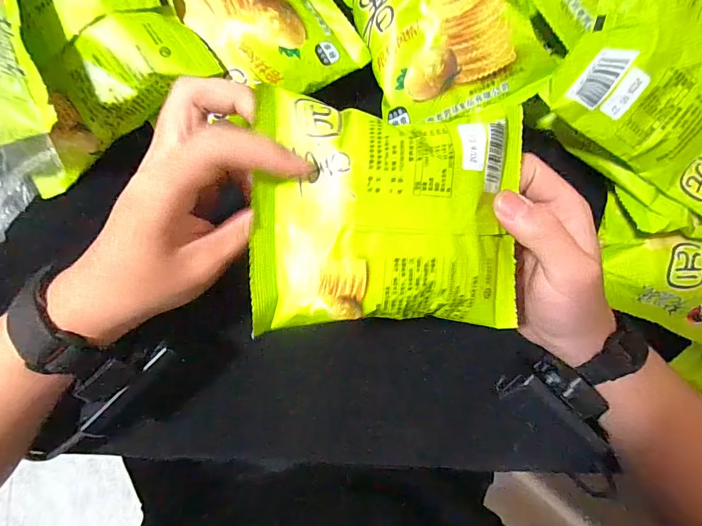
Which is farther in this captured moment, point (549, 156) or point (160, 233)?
point (549, 156)

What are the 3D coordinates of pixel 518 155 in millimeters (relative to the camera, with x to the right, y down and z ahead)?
(91, -59, 208)

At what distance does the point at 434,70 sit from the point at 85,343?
0.262 meters

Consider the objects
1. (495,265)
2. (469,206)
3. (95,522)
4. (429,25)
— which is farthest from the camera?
(95,522)

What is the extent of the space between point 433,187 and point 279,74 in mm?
137

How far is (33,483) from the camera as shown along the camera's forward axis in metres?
0.928

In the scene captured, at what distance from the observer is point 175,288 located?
0.196 meters

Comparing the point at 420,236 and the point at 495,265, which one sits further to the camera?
the point at 495,265

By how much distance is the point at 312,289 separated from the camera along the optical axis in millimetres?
186

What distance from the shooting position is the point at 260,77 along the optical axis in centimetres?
24.3

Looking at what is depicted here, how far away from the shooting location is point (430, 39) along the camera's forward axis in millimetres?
244

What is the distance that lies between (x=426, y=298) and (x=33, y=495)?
4.006 feet

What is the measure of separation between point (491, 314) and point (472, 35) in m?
0.171

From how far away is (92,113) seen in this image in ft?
0.764

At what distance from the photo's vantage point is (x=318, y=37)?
249 millimetres

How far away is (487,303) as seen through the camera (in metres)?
0.209

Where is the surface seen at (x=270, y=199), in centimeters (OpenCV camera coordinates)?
(-4.0, -3.2, 19.0)

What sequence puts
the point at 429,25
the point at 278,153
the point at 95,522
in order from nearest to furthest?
1. the point at 278,153
2. the point at 429,25
3. the point at 95,522

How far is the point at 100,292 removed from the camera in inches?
7.69

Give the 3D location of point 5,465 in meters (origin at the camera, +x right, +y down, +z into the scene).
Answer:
(-0.213, 0.125, 0.235)

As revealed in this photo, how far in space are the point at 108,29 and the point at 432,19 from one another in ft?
0.629

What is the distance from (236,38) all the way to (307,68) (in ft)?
0.151

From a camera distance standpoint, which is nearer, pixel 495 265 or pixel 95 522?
pixel 495 265
